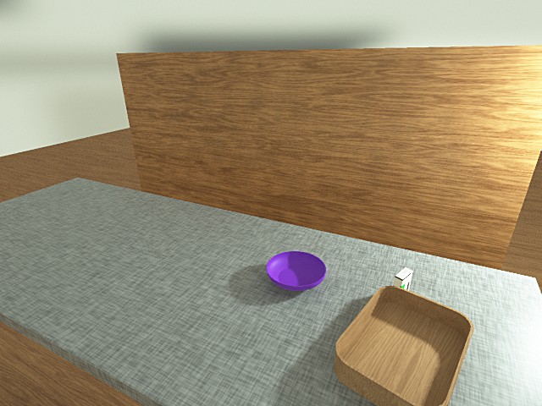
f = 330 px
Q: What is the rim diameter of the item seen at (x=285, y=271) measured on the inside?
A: 11.7 centimeters
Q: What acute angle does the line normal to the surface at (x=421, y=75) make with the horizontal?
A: 0°
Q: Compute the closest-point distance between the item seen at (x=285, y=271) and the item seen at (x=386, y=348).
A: 9.9 centimeters
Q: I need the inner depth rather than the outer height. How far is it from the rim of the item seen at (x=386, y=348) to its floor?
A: 3.5 centimeters
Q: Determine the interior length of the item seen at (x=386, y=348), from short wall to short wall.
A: 19.7 centimeters
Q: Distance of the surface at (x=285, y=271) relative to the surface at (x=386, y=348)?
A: 24.5 centimeters
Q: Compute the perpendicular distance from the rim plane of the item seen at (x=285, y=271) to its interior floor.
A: 2.5 centimeters
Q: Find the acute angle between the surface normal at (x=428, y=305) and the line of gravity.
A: 89°
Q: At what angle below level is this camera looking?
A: 24°
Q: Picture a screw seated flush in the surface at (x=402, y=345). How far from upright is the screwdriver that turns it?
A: 0°
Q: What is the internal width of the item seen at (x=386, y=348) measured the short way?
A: 14.0 centimeters
